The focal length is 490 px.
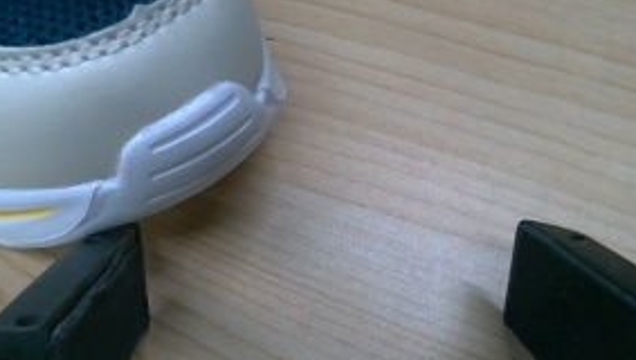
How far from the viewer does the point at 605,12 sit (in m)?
0.161

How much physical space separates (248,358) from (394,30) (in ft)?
0.344

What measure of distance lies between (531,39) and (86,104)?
132mm

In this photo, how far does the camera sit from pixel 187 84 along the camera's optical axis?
72mm

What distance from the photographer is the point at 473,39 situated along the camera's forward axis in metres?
0.151

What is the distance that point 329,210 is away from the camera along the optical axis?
0.382 feet

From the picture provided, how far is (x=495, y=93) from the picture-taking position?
140 millimetres

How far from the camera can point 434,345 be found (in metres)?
0.100

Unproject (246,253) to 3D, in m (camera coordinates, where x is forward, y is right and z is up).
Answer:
(0.109, -0.016, -0.017)

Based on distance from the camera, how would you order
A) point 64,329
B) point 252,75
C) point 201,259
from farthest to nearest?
point 201,259, point 252,75, point 64,329

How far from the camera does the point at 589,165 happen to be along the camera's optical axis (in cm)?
12.8

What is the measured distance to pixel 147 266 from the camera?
105 mm

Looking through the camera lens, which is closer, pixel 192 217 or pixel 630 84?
pixel 192 217

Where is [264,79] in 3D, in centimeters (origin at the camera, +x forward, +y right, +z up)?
(8.6, -1.0, 1.7)

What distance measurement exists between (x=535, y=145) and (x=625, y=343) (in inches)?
2.91

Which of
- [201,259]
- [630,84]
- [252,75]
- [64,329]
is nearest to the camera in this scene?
[64,329]

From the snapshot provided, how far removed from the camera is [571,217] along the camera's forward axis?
0.119 metres

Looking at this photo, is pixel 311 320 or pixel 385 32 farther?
pixel 385 32

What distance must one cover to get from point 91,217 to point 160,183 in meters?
0.012

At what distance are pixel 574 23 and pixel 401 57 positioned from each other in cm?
5.7

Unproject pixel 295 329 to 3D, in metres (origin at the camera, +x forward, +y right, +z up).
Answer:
(0.100, -0.005, -0.031)

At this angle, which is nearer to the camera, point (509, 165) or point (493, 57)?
point (509, 165)

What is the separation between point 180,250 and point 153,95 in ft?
0.158
